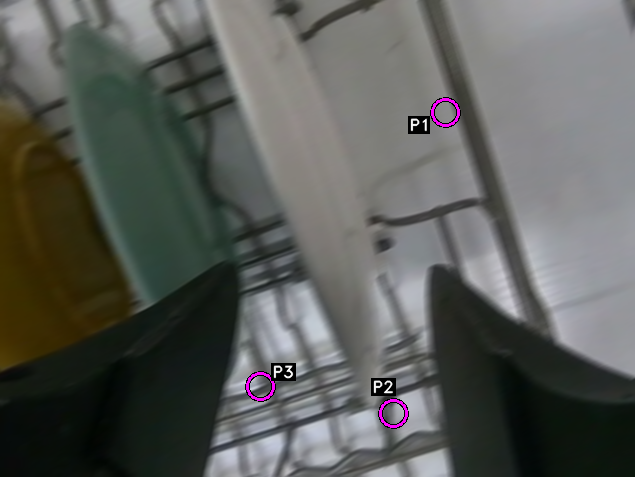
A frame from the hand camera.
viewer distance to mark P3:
32.7 centimeters.
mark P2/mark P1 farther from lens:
Mark P2.
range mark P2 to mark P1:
17.3 centimeters.
